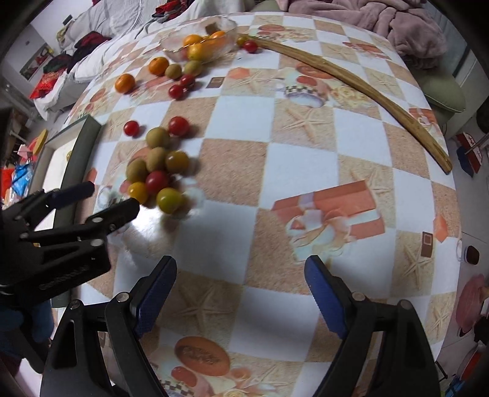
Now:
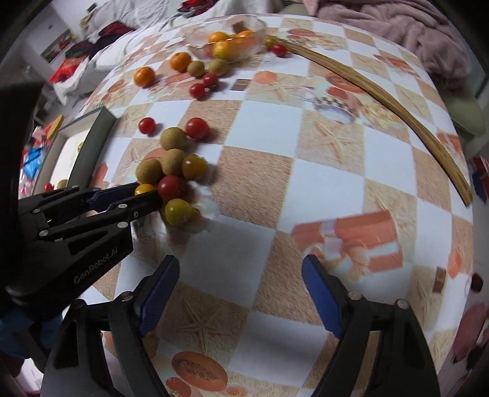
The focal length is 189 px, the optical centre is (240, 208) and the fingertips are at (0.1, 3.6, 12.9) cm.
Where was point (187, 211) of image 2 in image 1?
[177, 198]
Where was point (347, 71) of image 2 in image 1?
[316, 59]
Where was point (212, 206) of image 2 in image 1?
[197, 193]
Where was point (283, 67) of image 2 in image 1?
[255, 62]
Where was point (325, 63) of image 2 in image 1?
[294, 55]
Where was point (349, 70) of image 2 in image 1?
[318, 58]
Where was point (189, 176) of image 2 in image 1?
[173, 170]
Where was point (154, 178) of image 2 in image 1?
[142, 174]
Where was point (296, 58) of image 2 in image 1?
[267, 53]
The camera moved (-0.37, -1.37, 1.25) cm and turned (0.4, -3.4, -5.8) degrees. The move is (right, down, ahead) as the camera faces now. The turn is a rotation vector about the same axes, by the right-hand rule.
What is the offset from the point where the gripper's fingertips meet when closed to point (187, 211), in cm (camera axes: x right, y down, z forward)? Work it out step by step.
Same point in image 1: (177, 198)
Lens distortion: too large to triangulate
Depth ~ 14.0 cm
Right of the camera = (x - centre x) * depth / focal length = (187 - 240) * 14.0 / 189 = -3.9 cm
Down from the camera = (y - centre y) * depth / focal length = (211 - 208) * 14.0 / 189 = 0.2 cm
From the fingertips = (right, down, depth) - fingertips = (-3.9, 0.2, 14.0) - (0.1, 3.6, 12.9) = (-4.0, -3.4, 1.1) cm
If I closed now, would that point be between the fingertips? no
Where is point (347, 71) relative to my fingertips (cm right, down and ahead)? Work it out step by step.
Same point in image 1: (316, 59)
Lens distortion: too large to triangulate
Depth ~ 16.2 cm
Right of the camera ~ 13.8 cm
Down from the camera ~ -17.6 cm
From the fingertips = (right, down, depth) - fingertips = (13.8, -17.6, 16.2) - (0.1, 3.6, 12.9) = (13.7, -21.2, 3.3) cm
If I closed now, would that point be between the fingertips? no
